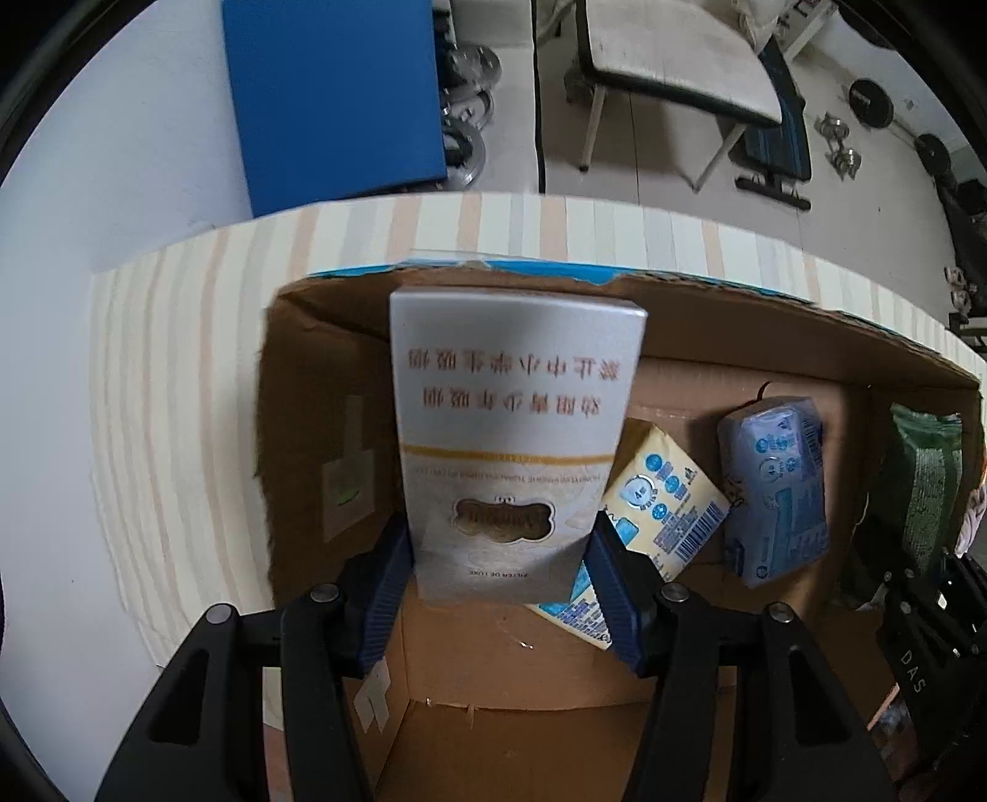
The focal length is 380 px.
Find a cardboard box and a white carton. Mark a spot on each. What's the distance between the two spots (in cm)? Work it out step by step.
Cardboard box: at (501, 697), depth ≈ 20.2 cm
White carton: at (512, 388), depth ≈ 8.1 cm
Offset in the image plane ≈ 19.2 cm
Depth offset = 20.2 - 8.1 = 12.1 cm
Distance = √(offset in the image plane² + depth offset²) = √(19.2² + 12.1²) = 22.7 cm
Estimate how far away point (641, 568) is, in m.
0.083
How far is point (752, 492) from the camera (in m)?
0.148
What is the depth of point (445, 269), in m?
0.076
